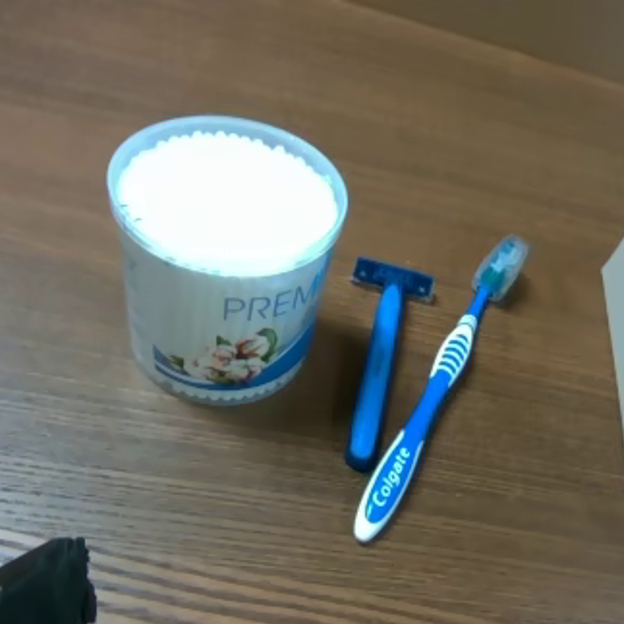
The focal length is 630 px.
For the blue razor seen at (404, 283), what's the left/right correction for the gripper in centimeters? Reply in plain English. The TCP must translate sideways to align with the blue razor seen at (404, 283), by 0.4 centimetres to the right.
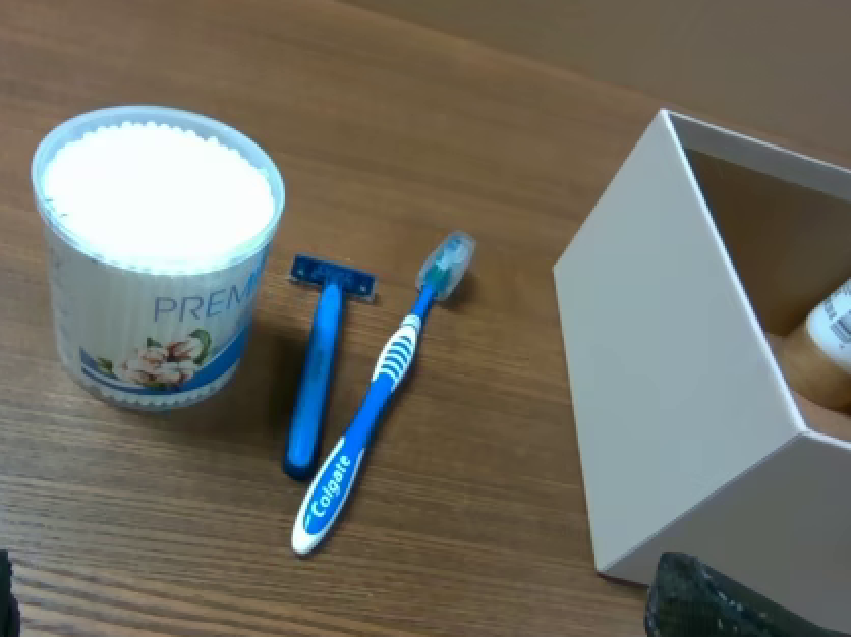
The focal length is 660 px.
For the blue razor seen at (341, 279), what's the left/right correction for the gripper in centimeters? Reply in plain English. The TCP must translate sideways to align with the blue razor seen at (341, 279), by 0.2 centimetres to the right.
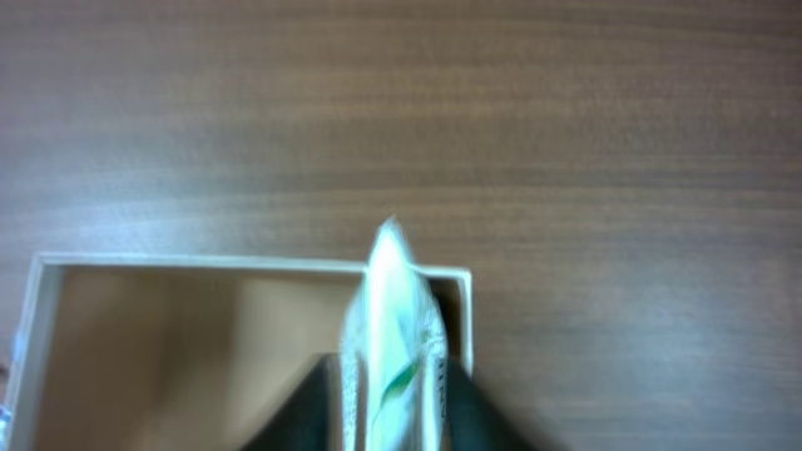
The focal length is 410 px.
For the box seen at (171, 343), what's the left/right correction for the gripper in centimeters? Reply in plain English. The TCP must translate sideways to align with the box seen at (171, 343), by 14.9 centimetres to the left.
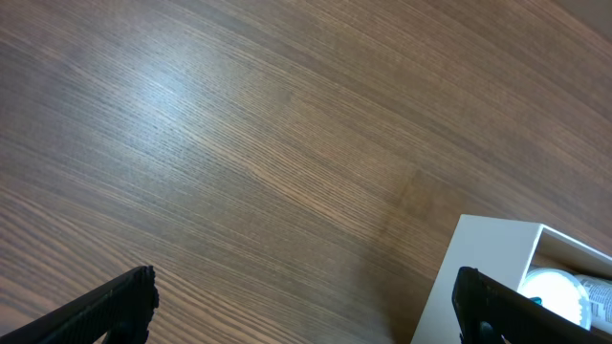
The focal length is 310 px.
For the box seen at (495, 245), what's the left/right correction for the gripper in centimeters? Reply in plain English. The TCP must translate sideways to align with the box seen at (495, 245), by 17.6 centimetres to the right.
